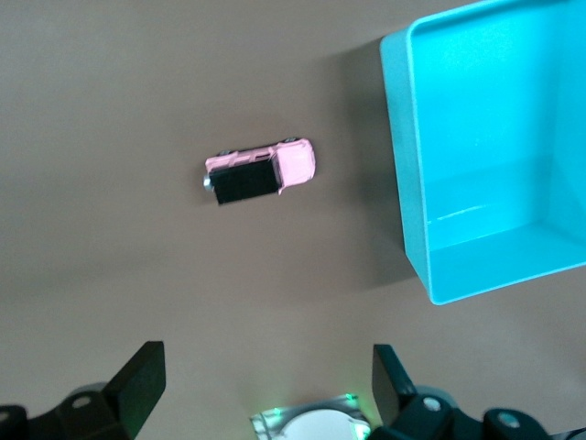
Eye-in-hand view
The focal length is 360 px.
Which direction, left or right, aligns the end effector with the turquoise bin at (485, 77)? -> Right, I think.
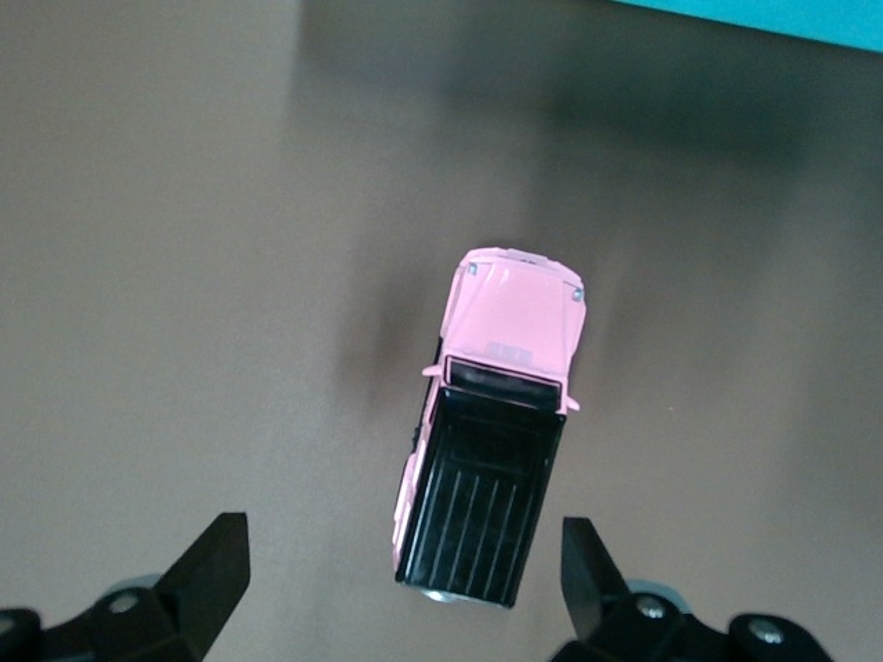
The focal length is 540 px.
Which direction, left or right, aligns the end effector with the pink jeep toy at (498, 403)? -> Right, I think.
